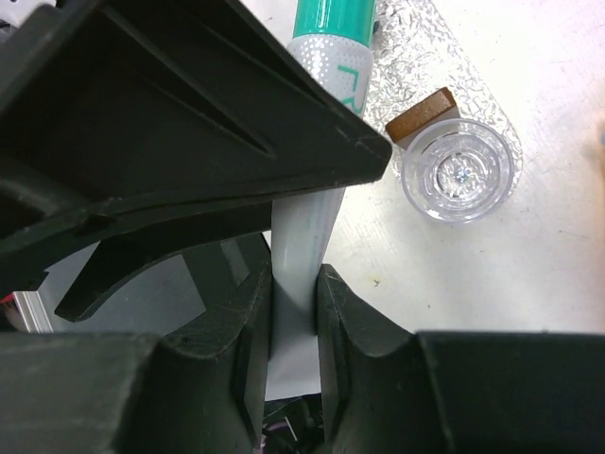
Prompt: Would you say point (38, 66) sits under 5.7 inches away from the camera? Yes or no?
Response: yes

Prompt: What's the camera's distance to point (320, 30)? Answer in inches.
Response: roughly 4.6 inches

Prompt: If you stretched a string from point (319, 265) straight to point (302, 55), how long would it be? Answer in inches.
Response: roughly 2.7 inches

Prompt: Between point (297, 227) and point (77, 113), which is nearer the lens?
Response: point (77, 113)

Prompt: Point (302, 55) — depth? Answer in inches.
Response: roughly 4.6 inches

Prompt: Point (319, 265) or point (594, 218), farther from camera?
Response: point (594, 218)

